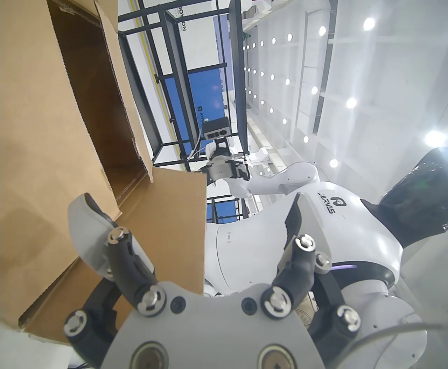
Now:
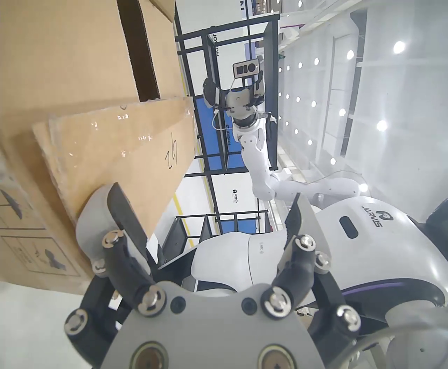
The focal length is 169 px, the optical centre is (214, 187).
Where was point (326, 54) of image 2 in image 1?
[299, 30]
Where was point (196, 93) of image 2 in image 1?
[164, 72]
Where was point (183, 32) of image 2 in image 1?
[146, 6]
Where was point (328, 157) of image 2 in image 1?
[302, 135]
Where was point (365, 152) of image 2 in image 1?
[336, 129]
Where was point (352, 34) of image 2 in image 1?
[324, 9]
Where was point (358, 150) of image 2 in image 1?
[330, 128]
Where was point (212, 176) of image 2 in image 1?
[189, 163]
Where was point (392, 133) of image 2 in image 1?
[360, 110]
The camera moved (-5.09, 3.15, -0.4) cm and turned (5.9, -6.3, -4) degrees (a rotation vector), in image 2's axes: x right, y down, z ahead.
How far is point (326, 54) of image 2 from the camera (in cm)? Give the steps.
Same point in image 1: (299, 30)
Lens distortion: too large to triangulate
Estimated depth ≈ 389.7 cm
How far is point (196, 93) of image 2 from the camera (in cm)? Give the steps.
Same point in image 1: (164, 72)
Lens distortion: small
Corrected for the turn = (164, 72) rotated by (-5.9, 6.3, 4) degrees = (193, 96)
Disparity in x = 193 − 196 = -3 px, too small to triangulate
Estimated depth ≈ 295.3 cm
